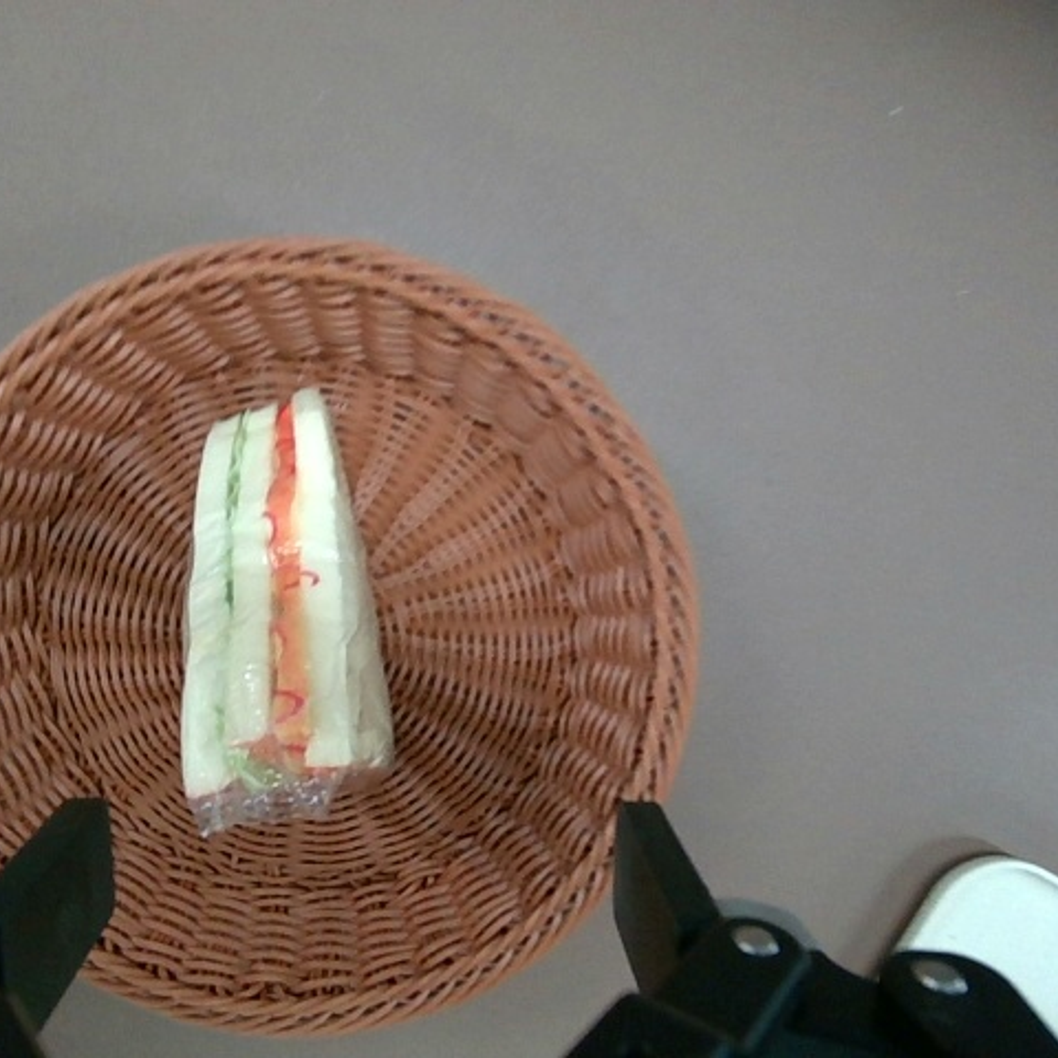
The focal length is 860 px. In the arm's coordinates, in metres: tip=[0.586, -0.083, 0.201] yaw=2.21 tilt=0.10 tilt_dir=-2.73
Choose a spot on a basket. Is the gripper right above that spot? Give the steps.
Basket: pixel (31, 419)
Spot straight below the gripper: (387, 671)
Error right in the picture ≈ -0.129 m
Error up in the picture ≈ 0.087 m
Picture right, in the arm's axes = (cos(yaw), sin(yaw)) = (cos(2.21), sin(2.21)) = (-0.597, 0.803)
Picture up, in the arm's axes = (-sin(yaw), cos(yaw)) = (-0.803, -0.597)
Move = error right × picture right + error up × picture up = -0.129 × (-0.597, 0.803) + 0.087 × (-0.803, -0.597) = (0.007, -0.156) m
Target = tip + move = (0.586, -0.083) + (0.007, -0.156) = (0.593, -0.239) m
Distance to move = √(0.007² + (-0.156)²) = 0.156 m
Lined up (within 0.02 m)? 0.156 ≥ 0.02, so no
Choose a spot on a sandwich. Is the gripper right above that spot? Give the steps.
Sandwich: pixel (283, 602)
Spot straight below the gripper: (387, 671)
Error right in the picture ≈ -0.031 m
Error up in the picture ≈ 0.027 m
Picture right, in the arm's axes = (cos(yaw), sin(yaw)) = (cos(2.21), sin(2.21)) = (-0.597, 0.803)
Picture up, in the arm's axes = (-sin(yaw), cos(yaw)) = (-0.803, -0.597)
Move = error right × picture right + error up × picture up = -0.031 × (-0.597, 0.803) + 0.027 × (-0.803, -0.597) = (-0.003, -0.041) m
Target = tip + move = (0.586, -0.083) + (-0.003, -0.041) = (0.583, -0.124) m
Distance to move = √((-0.003)² + (-0.041)²) = 0.041 m
Lined up (within 0.02 m)? 0.041 ≥ 0.02, so no
